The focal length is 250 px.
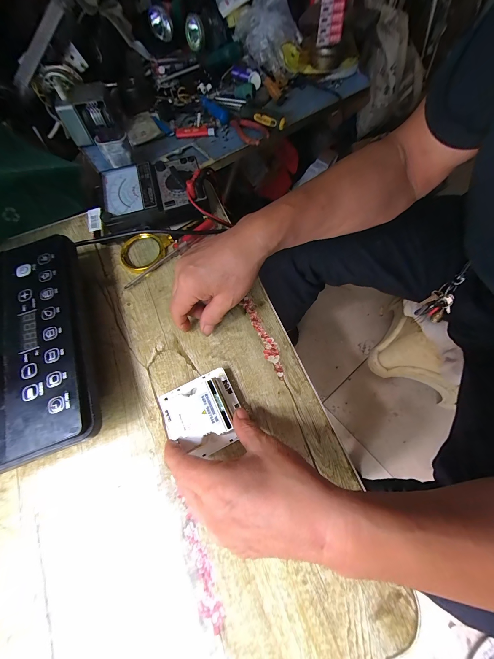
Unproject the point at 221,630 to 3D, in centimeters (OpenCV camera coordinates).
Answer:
(-2.5, 28.9, 23.6)

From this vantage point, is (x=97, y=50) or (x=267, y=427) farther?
(x=97, y=50)

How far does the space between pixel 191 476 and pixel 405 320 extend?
0.70 meters

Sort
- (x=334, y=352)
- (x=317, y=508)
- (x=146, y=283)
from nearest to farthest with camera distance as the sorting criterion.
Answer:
(x=317, y=508), (x=146, y=283), (x=334, y=352)

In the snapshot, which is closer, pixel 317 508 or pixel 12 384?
pixel 317 508

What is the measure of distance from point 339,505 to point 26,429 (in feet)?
0.97

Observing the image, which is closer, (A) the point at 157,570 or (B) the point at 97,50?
(A) the point at 157,570

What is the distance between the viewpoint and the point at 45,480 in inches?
11.40

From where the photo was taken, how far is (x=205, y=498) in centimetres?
19.0

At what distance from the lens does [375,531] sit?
159 mm

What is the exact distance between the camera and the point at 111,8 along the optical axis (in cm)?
47.1

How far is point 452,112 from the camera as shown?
0.24 metres

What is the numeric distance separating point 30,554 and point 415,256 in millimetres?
629

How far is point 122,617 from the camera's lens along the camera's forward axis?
24.1 centimetres

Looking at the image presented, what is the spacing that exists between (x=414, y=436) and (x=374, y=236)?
64.2 centimetres

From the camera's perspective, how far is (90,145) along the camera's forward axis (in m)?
0.52

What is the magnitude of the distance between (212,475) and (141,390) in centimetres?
17.3

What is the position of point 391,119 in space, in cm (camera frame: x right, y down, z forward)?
(49.0, -71.1, 83.1)

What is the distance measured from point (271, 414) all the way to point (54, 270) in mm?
332

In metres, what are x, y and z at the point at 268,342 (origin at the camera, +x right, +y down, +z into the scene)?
(0.029, 0.018, 0.336)

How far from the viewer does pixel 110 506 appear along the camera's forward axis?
0.28 metres

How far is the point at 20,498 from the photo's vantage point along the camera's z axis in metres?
0.28

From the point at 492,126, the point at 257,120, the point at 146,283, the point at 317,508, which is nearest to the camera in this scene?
the point at 317,508
